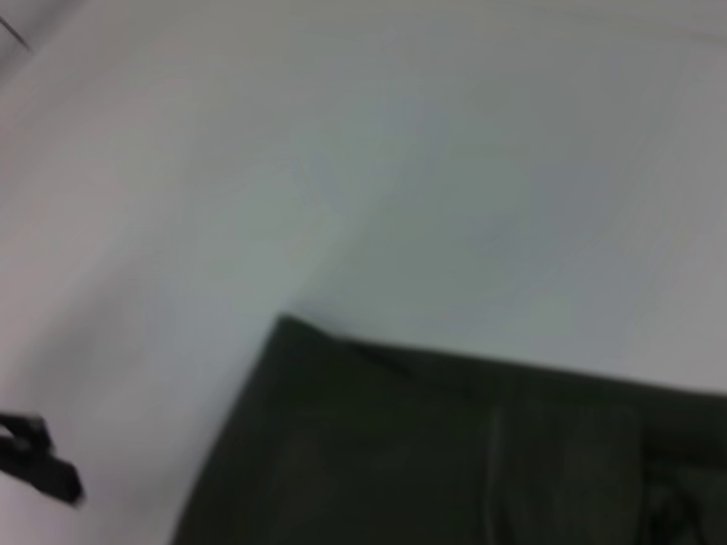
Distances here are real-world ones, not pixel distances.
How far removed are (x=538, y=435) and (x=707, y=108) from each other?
0.621 feet

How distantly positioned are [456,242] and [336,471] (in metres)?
0.133

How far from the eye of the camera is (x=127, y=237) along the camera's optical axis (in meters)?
0.511

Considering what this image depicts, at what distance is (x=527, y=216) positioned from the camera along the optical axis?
1.287 ft

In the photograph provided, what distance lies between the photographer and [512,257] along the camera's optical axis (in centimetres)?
38.3

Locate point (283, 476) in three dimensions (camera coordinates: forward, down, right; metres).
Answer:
(0.371, 0.099, -0.039)

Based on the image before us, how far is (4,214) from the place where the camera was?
0.584 metres

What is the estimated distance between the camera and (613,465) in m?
0.313

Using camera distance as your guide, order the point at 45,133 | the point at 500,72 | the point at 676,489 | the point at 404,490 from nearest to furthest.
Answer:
the point at 676,489
the point at 404,490
the point at 500,72
the point at 45,133

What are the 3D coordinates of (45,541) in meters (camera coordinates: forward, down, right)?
(0.411, 0.144, -0.169)

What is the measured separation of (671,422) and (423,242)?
0.156 metres

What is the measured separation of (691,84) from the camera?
0.395 meters

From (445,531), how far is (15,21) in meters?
0.656

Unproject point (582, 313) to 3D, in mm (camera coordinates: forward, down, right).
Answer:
(353, 19, 102)

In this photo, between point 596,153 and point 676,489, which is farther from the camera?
point 596,153

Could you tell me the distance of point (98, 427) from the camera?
43.3 centimetres

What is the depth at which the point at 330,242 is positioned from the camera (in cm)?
43.5

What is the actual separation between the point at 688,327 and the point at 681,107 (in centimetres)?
12.6

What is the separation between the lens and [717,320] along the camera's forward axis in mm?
327

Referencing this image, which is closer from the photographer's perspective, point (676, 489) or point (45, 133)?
point (676, 489)

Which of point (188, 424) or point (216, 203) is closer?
point (188, 424)

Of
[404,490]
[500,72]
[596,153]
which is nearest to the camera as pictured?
[404,490]

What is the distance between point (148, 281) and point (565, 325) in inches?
10.31
